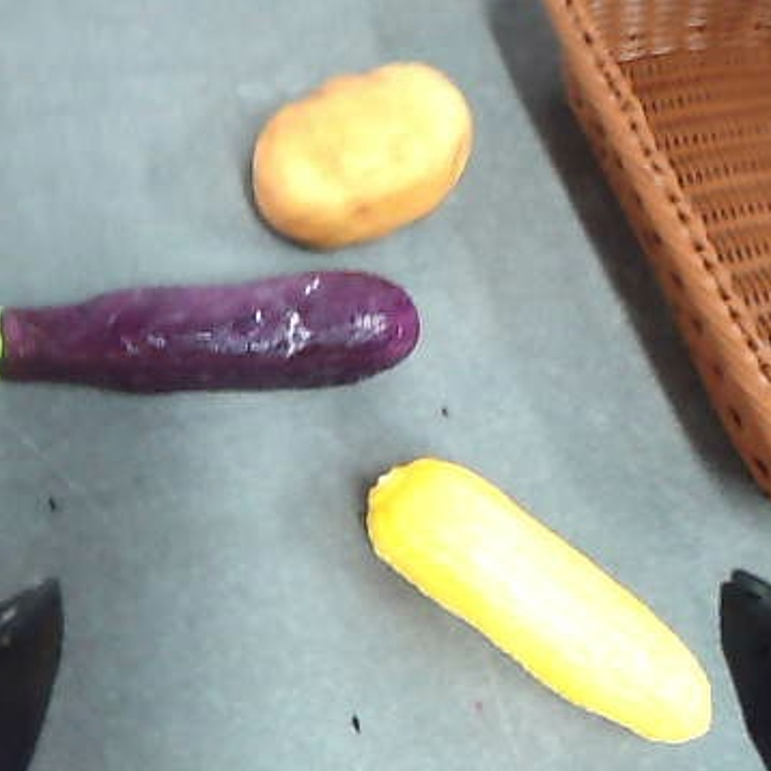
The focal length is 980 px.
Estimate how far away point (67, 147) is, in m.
0.40
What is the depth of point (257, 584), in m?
0.33
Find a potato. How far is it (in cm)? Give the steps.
Pixel: (362, 156)
Edges: (260, 206), (466, 103)
Apparent size = sqrt((466 - 260)**2 + (206 - 103)**2) = 230 px
Physical size ~ 9.2 cm
Depth = focal length * physical size / apparent size = 980 * 9.2 / 230 = 39.2 cm
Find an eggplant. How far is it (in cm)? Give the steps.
Pixel: (324, 328)
Edges: (166, 287), (176, 390)
Apparent size = sqrt((176 - 166)**2 + (390 - 287)**2) = 103 px
Physical size ~ 3.6 cm
Depth = focal length * physical size / apparent size = 980 * 3.6 / 103 = 34.3 cm
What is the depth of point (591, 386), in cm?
40.4
